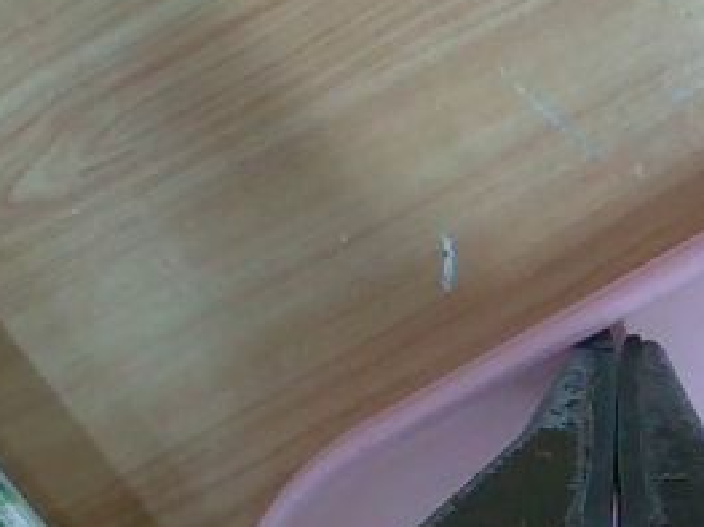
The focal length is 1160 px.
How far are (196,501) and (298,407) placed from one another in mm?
18

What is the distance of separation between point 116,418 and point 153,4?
52mm

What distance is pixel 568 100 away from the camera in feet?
0.471

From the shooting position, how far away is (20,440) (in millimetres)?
158

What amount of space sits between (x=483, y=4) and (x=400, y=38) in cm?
1.1

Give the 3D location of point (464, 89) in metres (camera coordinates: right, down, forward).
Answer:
(0.014, -0.022, 0.144)

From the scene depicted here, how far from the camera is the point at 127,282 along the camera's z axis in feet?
0.497

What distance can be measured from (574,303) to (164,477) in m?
0.057

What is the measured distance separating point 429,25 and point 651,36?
1.09 inches

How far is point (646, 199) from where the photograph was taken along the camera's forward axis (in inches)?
5.79

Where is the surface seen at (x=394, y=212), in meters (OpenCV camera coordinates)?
(0.006, -0.006, 0.148)

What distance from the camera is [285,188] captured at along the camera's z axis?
148 millimetres

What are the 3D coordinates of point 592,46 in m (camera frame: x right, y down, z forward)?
(0.030, -0.027, 0.142)

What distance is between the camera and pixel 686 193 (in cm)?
14.7

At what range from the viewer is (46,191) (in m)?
0.148

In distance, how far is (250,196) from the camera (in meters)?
0.148

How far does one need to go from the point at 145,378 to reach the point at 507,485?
2.74 inches

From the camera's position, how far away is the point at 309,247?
15.0cm
